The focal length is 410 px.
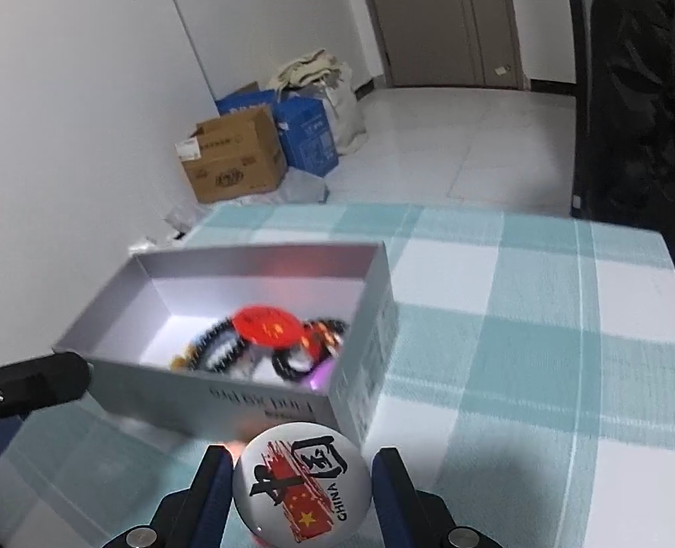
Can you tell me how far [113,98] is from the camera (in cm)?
96.8

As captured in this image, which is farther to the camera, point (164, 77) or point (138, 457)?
point (164, 77)

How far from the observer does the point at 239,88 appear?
141.7cm

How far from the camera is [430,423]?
18.8 cm

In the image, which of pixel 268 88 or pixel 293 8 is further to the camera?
pixel 293 8

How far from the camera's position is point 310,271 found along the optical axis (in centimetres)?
23.6

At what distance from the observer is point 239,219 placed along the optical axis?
16.12 inches

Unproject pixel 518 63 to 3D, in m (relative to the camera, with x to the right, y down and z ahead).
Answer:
(1.026, -1.237, 1.975)

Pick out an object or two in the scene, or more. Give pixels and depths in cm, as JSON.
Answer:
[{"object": "round badge", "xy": [302, 487], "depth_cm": 10.5}]

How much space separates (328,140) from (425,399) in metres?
1.381

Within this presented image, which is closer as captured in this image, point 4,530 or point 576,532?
point 576,532

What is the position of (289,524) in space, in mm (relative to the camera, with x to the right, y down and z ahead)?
(-12, 67, 96)

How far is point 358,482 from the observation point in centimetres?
11.0

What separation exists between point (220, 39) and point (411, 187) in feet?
2.831

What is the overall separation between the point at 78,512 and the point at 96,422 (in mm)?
68

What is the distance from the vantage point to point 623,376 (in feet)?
0.584

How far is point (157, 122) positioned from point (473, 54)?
1.818 metres

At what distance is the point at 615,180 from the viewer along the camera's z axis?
39.6 centimetres
